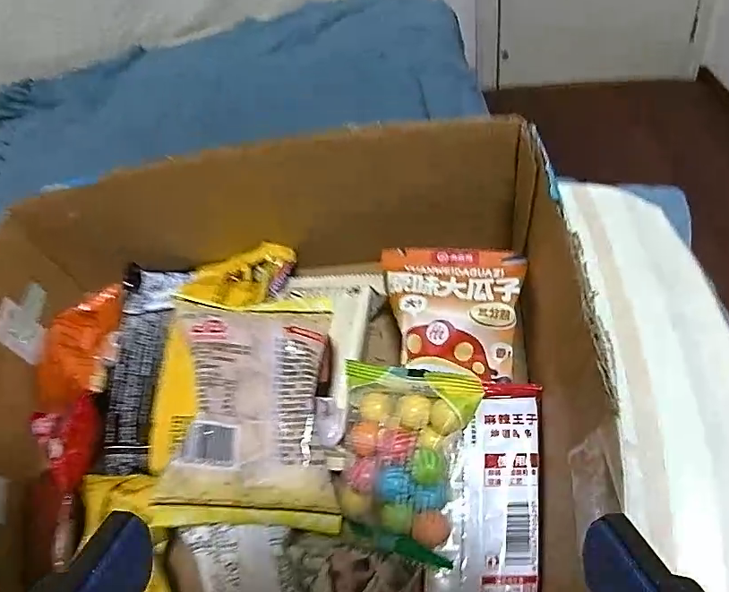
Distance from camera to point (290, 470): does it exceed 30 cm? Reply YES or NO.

NO

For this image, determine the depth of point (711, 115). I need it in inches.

around 61.0 in

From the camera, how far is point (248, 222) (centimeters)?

around 34.6 cm

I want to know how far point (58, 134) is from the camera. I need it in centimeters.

around 117.7 cm

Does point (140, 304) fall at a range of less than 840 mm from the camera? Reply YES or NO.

YES

